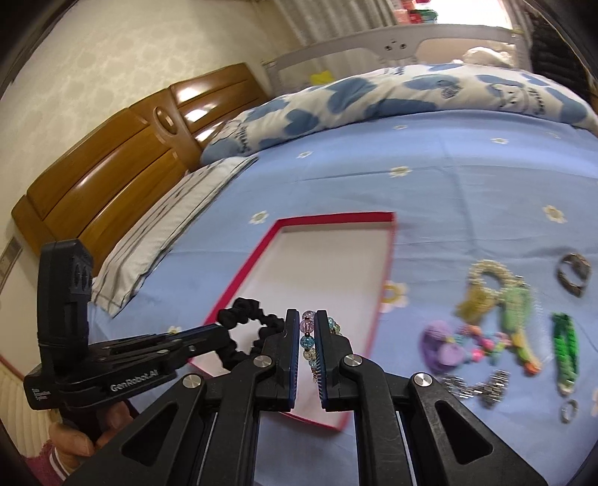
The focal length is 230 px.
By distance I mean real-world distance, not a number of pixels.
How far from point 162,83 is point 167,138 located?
16.63 inches

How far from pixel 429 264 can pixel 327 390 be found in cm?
24.2

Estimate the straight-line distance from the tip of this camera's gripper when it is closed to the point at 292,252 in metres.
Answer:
0.24

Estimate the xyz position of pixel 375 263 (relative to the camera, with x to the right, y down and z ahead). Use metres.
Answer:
(0.092, 0.009, 0.290)

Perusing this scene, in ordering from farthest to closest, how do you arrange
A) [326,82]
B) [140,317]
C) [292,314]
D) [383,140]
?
[326,82]
[383,140]
[140,317]
[292,314]

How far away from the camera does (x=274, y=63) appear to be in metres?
1.27

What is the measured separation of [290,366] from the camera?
2.99 inches

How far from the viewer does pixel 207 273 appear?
0.41 metres

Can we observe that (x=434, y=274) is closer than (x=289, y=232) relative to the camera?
Yes

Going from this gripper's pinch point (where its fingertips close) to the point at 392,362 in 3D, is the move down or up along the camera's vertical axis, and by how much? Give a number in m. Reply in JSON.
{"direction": "down", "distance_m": 0.064}

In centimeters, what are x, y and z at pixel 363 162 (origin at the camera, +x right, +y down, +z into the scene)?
(14.1, -22.4, 50.7)

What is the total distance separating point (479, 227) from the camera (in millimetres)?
254

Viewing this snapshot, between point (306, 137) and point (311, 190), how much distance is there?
0.46 meters

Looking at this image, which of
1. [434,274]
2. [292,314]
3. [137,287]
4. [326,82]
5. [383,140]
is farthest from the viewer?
[326,82]

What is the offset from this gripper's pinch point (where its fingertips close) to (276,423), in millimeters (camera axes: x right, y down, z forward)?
(-27, 124, 48)

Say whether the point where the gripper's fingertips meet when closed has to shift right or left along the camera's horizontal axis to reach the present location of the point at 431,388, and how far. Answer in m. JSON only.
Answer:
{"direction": "right", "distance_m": 0.042}

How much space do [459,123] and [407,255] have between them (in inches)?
22.99

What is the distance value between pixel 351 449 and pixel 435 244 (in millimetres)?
261

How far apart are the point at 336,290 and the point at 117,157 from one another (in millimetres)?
1067

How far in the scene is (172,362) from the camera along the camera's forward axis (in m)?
0.12

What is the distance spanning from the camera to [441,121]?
551 millimetres

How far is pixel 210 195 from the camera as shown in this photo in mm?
700

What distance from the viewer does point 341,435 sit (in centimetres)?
15.3

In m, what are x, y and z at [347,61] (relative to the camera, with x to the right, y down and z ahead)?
(0.283, -1.288, 1.097)

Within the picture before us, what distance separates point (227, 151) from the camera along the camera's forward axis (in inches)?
35.30

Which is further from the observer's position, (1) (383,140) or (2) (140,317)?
(1) (383,140)

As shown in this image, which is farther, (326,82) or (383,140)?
(326,82)
